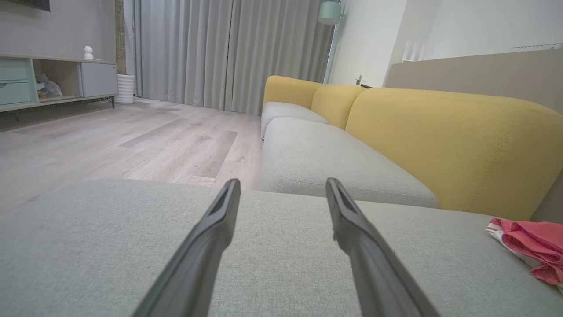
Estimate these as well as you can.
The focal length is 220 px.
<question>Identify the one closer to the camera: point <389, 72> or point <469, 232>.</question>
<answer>The closer one is point <469, 232>.</answer>
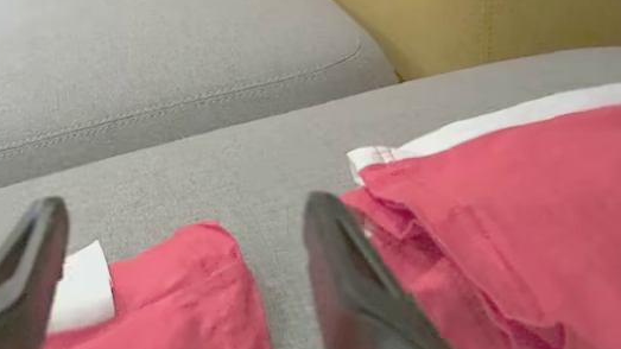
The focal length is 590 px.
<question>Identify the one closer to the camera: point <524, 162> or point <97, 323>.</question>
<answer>The closer one is point <97, 323>.</answer>
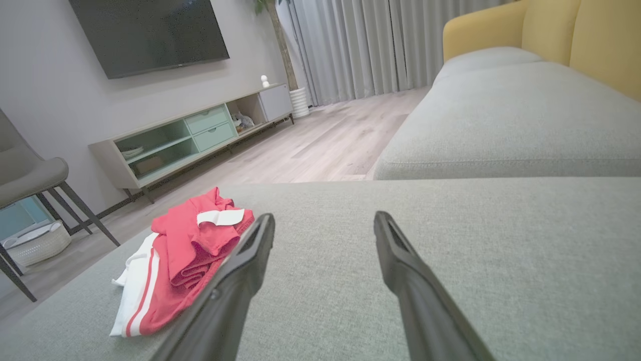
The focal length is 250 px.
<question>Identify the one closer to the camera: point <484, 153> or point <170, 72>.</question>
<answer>The closer one is point <484, 153>.</answer>
